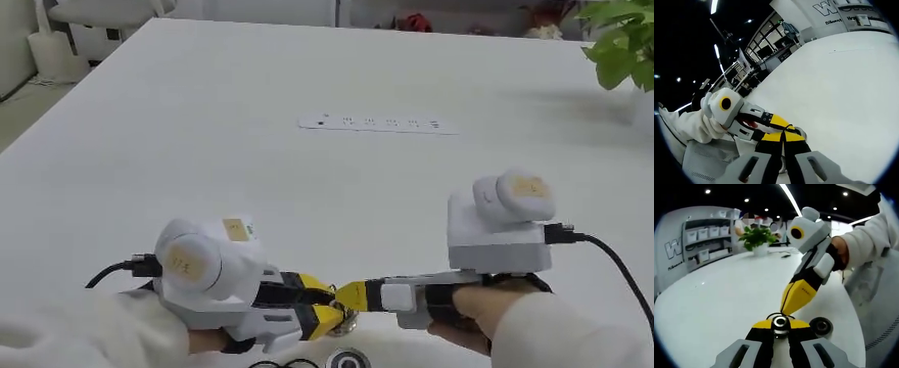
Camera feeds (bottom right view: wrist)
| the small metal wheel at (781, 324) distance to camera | 113 millimeters |
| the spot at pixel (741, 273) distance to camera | 377 millimeters |
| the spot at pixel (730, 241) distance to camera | 2518 millimeters |
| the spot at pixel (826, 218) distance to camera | 3656 millimeters |
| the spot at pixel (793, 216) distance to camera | 4378 millimeters |
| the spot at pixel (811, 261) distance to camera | 119 millimeters |
